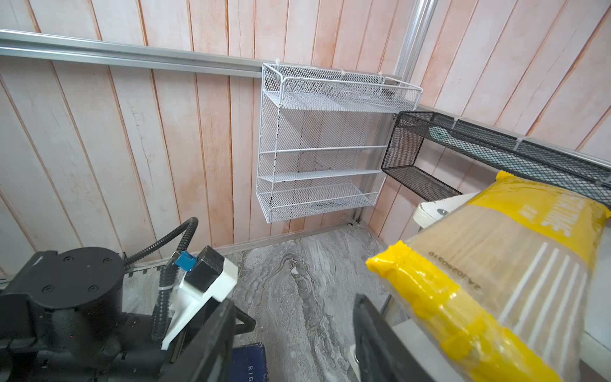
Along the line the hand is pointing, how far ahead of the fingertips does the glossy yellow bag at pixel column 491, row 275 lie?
2.3 cm
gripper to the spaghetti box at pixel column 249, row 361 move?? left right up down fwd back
Left 6.1 cm, down 28.5 cm, forward 11.9 cm
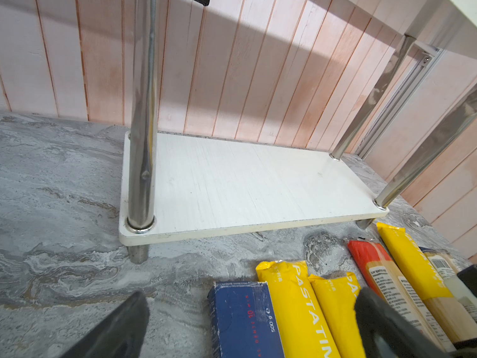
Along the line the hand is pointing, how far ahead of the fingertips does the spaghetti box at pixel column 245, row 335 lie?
6.5 cm
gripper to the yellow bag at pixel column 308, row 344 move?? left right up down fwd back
Right 6.7 cm, down 17.8 cm, forward 7.5 cm
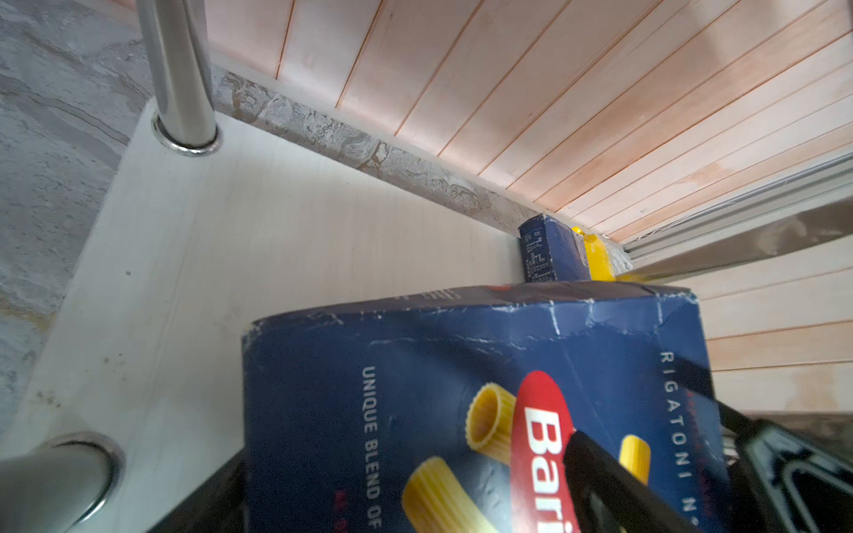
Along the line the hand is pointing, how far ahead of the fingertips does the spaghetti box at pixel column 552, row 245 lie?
20.2 cm
